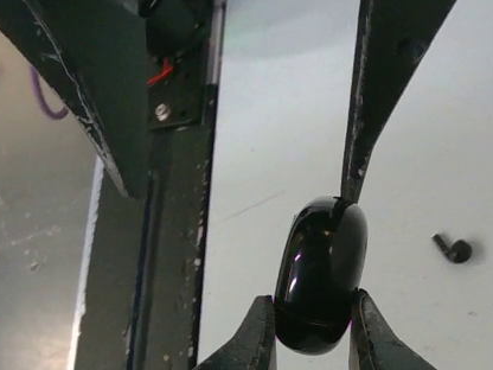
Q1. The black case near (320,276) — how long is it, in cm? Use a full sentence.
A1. A ruler laid along the black case near (320,276) would read about 4 centimetres.

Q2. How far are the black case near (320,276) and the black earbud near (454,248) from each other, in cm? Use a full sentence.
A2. A string stretched from the black case near (320,276) to the black earbud near (454,248) would measure 25 centimetres.

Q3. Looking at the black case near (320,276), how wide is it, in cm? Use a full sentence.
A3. Side to side, the width of the black case near (320,276) is about 2 centimetres.

